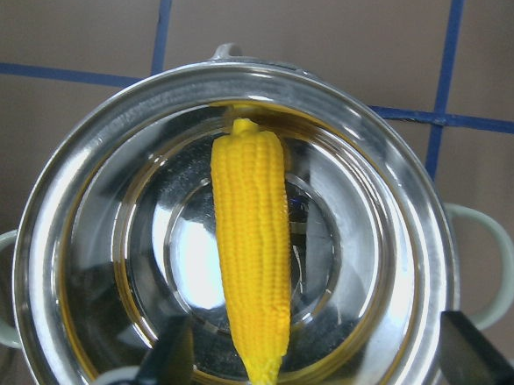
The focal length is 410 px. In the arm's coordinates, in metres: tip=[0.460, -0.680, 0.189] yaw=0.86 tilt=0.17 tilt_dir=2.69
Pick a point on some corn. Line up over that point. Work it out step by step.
Corn: pixel (246, 159)
Spot straight below the gripper: (309, 264)
Gap right in the picture ~ -0.036 m
Gap up in the picture ~ 0.074 m
Picture right, in the arm's axes = (cos(yaw), sin(yaw)) = (cos(0.86), sin(0.86)) = (0.652, 0.758)
Picture up, in the arm's axes = (-sin(yaw), cos(yaw)) = (-0.758, 0.652)
Move = gap right * picture right + gap up * picture up = -0.036 * (0.652, 0.758) + 0.074 * (-0.758, 0.652) = (-0.080, 0.021) m
New position = tip + move = (0.460, -0.680) + (-0.080, 0.021) = (0.380, -0.659) m
Length of the move = sqrt((-0.080)**2 + 0.021**2) = 0.083 m
Lined up before the move (within 0.02 m)? 0.083 >= 0.02, so no
